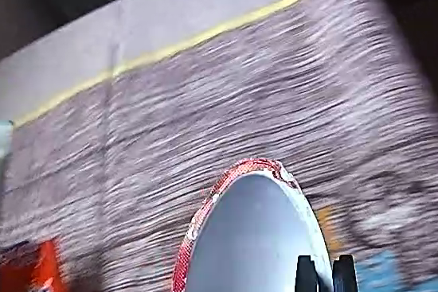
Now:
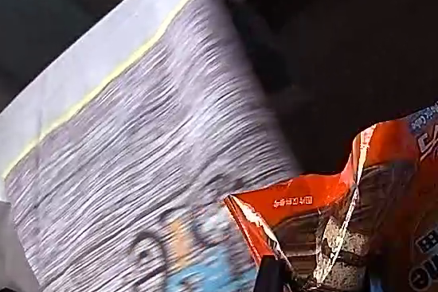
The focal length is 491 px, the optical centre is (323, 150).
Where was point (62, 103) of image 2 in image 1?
[147, 42]
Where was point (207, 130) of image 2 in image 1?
[373, 120]
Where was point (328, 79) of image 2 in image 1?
hidden
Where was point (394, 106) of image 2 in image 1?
hidden
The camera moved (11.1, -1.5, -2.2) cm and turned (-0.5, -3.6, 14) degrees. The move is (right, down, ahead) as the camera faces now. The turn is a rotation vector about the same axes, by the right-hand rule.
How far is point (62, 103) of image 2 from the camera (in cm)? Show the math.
Same point in image 1: (147, 42)
Lens distortion: too large to triangulate
Estimated depth ~ 43.5 cm
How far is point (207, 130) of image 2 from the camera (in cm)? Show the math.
Same point in image 1: (373, 120)
Lens distortion: small
With the camera's turn undone = (373, 120) rotated by (0.5, 3.6, -14) degrees = (395, 100)
Parallax in x = 395 - 207 = 188 px
Pixels from centre = 395 - 323 = 72 px
Depth = (focal length * move right - pixels from centre * move ahead) / parallax = (491 * 11.1 - 72 * (-2.2)) / 188 = (5450.1 - (-158.4)) / 188 = 5608.5 / 188 = 29.8 cm
